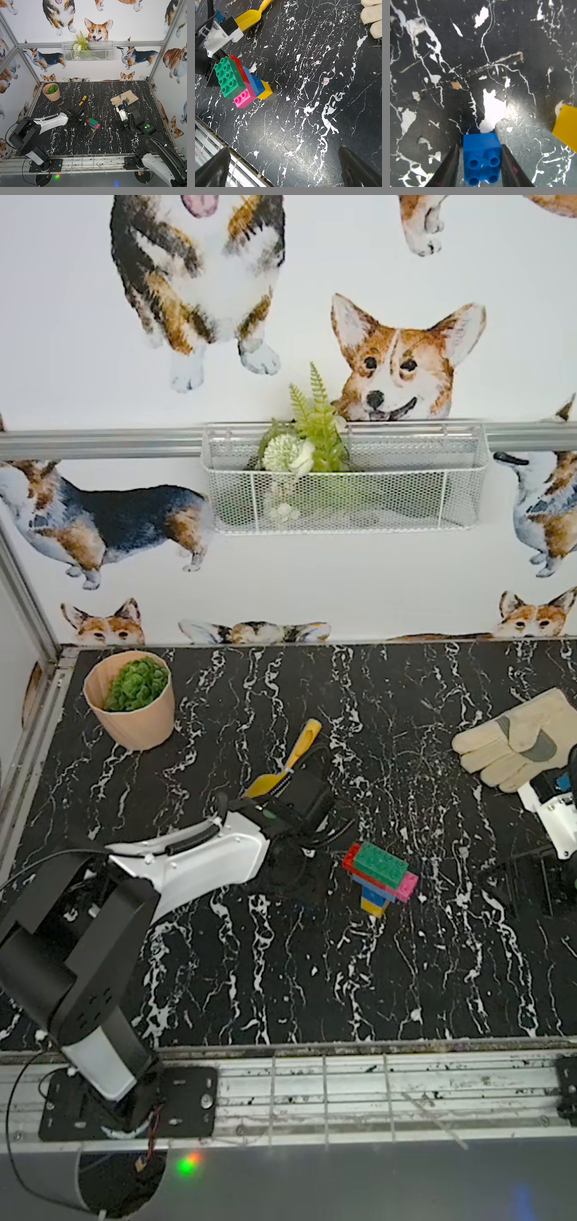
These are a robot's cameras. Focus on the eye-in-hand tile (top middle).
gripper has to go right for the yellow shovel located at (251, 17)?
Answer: No
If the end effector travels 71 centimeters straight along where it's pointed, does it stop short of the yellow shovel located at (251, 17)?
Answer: No
